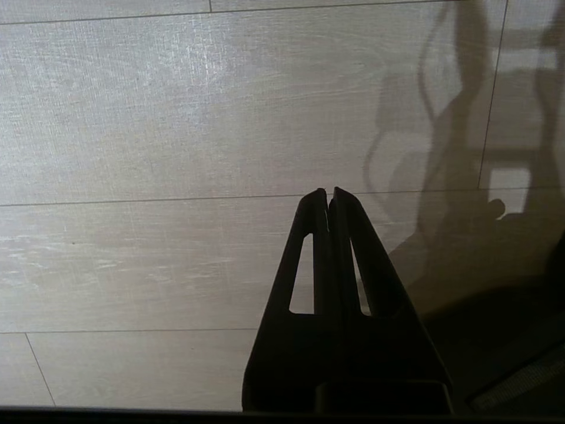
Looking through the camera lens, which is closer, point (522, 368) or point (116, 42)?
point (522, 368)

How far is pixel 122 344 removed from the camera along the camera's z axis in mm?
561

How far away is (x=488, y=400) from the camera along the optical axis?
0.30m

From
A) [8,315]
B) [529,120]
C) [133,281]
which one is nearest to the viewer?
[529,120]

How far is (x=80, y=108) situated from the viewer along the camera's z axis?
0.43 m

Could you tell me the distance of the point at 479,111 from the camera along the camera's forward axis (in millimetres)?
401

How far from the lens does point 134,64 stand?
0.40 m

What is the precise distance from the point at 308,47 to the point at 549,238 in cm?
36.4

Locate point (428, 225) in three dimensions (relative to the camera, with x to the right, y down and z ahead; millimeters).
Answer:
(176, 16, 456)

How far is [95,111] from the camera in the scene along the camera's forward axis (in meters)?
0.43

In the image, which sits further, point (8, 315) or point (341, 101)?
point (8, 315)

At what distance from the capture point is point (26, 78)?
1.370 feet

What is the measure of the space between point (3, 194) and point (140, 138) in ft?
0.64

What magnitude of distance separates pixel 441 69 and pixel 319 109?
13.0 centimetres

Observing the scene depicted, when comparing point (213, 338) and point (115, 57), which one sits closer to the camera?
point (115, 57)

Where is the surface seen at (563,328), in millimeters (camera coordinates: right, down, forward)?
(222, 92, 292)

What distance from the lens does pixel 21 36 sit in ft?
1.31

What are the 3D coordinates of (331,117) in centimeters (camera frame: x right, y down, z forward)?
(5.3, -10.2, 41.3)

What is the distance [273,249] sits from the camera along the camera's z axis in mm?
479

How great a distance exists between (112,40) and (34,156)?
0.17 meters

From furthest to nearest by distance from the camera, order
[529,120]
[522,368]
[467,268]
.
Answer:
[467,268] → [529,120] → [522,368]

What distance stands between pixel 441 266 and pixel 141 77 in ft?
1.35

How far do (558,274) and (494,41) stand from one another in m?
0.28
